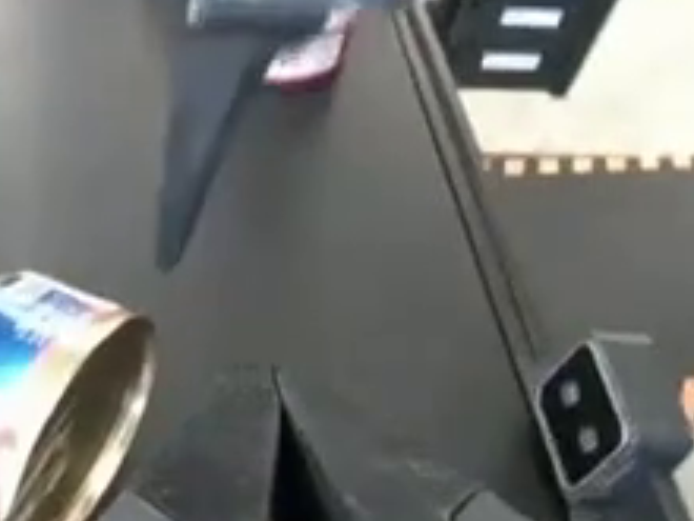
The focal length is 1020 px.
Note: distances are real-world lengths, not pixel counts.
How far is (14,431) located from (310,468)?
21.8 centimetres

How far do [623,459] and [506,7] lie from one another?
18.78 inches

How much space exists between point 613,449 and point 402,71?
0.793 ft

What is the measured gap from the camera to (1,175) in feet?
1.398

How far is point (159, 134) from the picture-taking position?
46.3 cm

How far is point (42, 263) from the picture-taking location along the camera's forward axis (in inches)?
15.87

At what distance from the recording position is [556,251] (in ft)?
5.598

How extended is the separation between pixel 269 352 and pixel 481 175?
0.493 ft

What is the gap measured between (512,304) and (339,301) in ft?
0.248

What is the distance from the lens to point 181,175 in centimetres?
25.9

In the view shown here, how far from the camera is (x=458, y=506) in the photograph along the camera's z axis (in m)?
0.074

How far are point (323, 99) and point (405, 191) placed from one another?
0.218 ft

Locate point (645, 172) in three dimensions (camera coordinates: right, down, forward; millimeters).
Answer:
(507, -156, 1877)

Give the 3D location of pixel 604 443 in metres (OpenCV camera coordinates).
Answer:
(0.085, 0.062, 0.366)

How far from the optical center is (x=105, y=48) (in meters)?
0.493

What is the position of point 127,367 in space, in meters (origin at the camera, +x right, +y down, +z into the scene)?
(-0.074, 0.036, 0.335)

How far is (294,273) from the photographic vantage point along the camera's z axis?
1.418 ft

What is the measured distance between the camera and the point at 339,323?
42.1 cm
